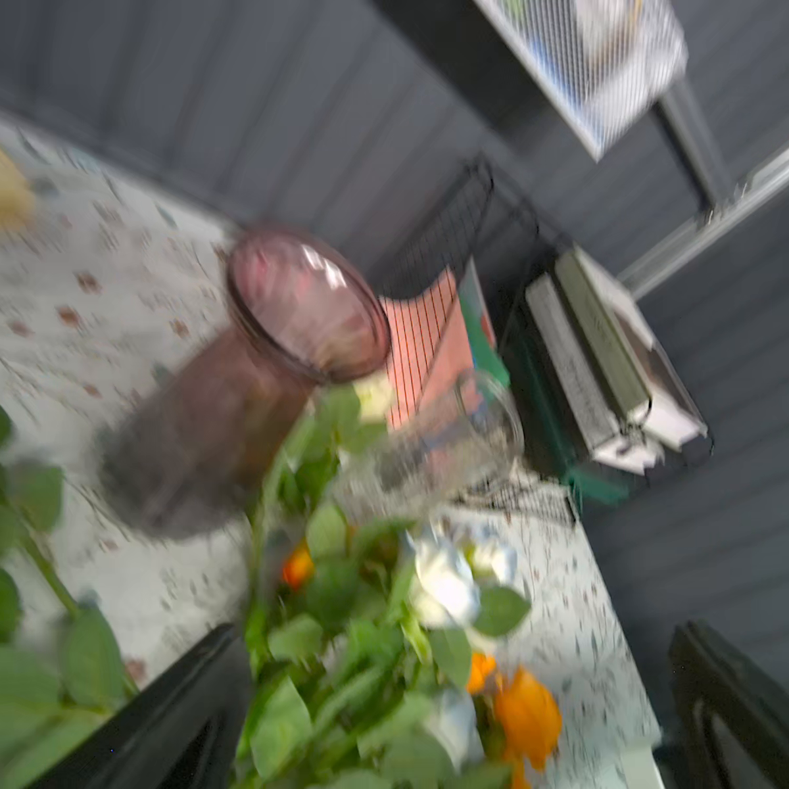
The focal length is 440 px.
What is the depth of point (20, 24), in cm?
38.4
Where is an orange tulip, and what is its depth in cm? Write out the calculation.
Pixel: (524, 705)
Endpoints: (502, 727), (558, 710)
Size in pixels = √((558 − 502)² + (727 − 710)²) = 59 px
Actual size ≈ 5.5 cm
Distance = focal length × actual size ÷ size in pixels = 440 × 5.5 ÷ 59 = 41.0 cm
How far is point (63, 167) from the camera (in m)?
0.41
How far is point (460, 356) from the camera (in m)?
0.56
